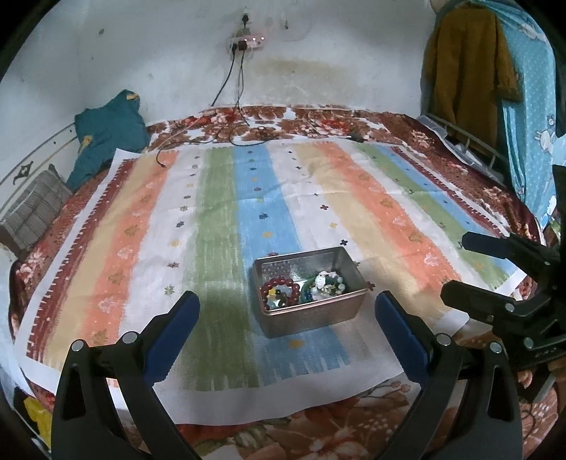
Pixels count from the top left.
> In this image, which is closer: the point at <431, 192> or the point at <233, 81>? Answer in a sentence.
The point at <431, 192> sits closer.
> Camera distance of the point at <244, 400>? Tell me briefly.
Approximately 7.6 in.
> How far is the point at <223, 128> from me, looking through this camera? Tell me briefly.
35.3 in.
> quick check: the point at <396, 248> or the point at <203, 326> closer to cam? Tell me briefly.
The point at <203, 326>.
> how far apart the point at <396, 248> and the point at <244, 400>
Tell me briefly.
Best guess: 15.6 in.
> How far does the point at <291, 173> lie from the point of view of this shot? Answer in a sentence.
It's about 24.5 in away.
